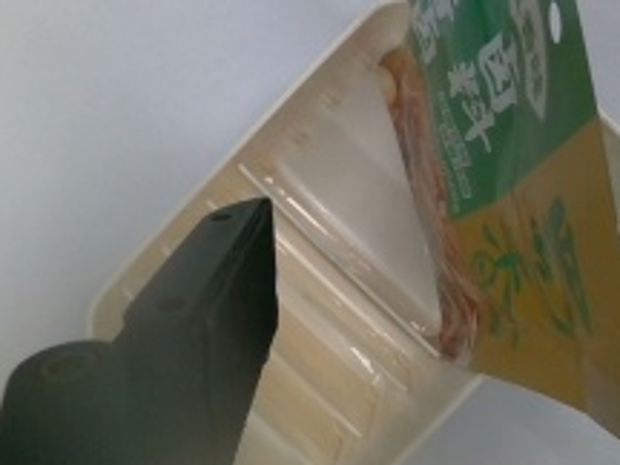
<question>From this vantage point, how far off is the spot at pixel (64, 38)? Use a full sentence.</question>
<answer>Seen from the camera, the spot at pixel (64, 38) lies at a depth of 0.353 metres.</answer>
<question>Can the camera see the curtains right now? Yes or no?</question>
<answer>No.</answer>
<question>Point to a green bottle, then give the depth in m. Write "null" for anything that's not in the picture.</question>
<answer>null</answer>
<question>For this image, determine the depth of the tray located at (337, 345). Use a full sentence. Write "null" for anything that's not in the picture.</question>
<answer>The range from the camera to the tray located at (337, 345) is 0.339 metres.</answer>
